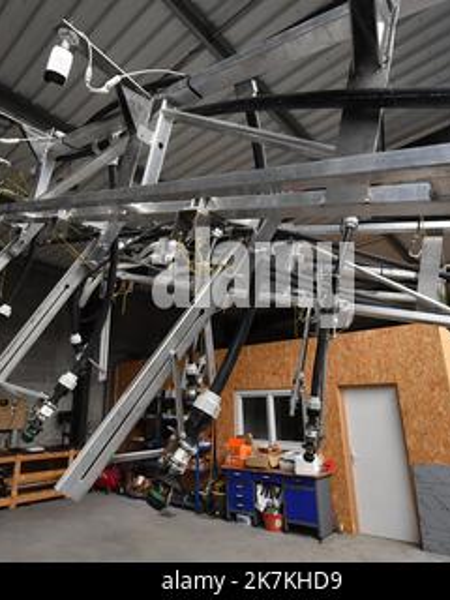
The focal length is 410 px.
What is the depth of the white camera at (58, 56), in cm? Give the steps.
Endpoints: (67, 28), (51, 83)
Physical span ≈ 19.7 cm
Span in pixels = √((67 − 51)² + (83 − 28)²) = 57 px
Distance from the camera = focal length × physical span / span in pixels = 410 × 19.7 / 57 = 141.7 cm
